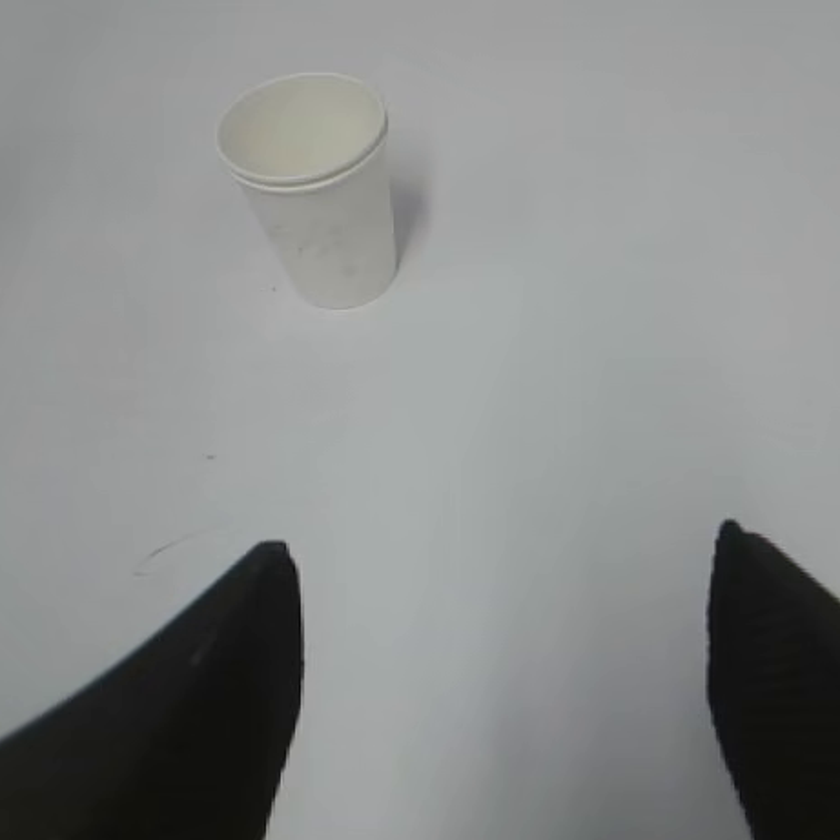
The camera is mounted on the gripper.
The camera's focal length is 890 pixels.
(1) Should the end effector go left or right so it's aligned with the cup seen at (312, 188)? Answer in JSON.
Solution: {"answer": "left"}
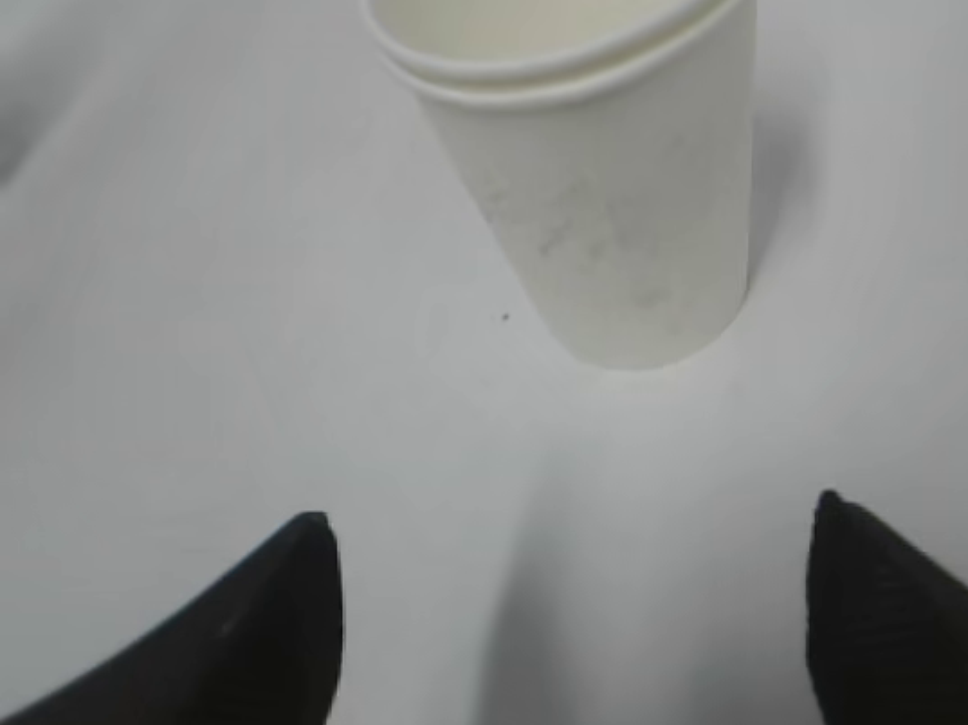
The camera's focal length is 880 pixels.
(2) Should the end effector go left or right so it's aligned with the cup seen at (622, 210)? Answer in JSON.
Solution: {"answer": "right"}
